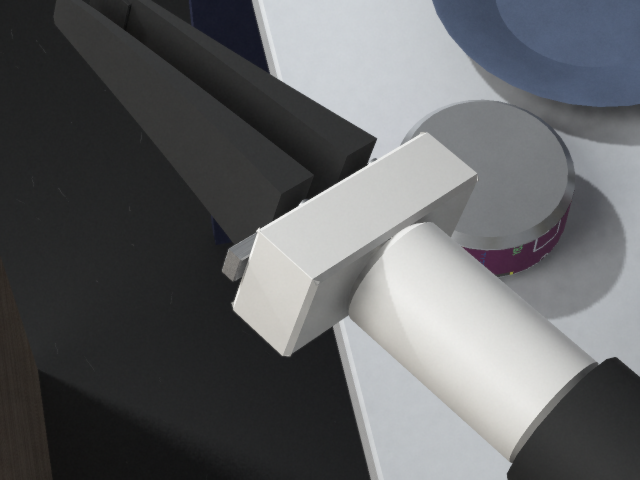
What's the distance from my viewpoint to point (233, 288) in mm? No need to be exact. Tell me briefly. Around 1548 millimetres.
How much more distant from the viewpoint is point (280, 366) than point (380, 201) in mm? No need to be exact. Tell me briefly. Something like 1002 millimetres.
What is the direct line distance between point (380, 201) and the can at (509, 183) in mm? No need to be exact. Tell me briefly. About 241 millimetres apart.
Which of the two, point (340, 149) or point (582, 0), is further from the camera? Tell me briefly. Farther: point (582, 0)
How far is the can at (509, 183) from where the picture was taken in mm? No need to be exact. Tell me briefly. It's about 732 millimetres away.
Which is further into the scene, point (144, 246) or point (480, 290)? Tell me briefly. point (144, 246)
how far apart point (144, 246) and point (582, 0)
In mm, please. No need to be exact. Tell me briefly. Just about 818 millimetres.
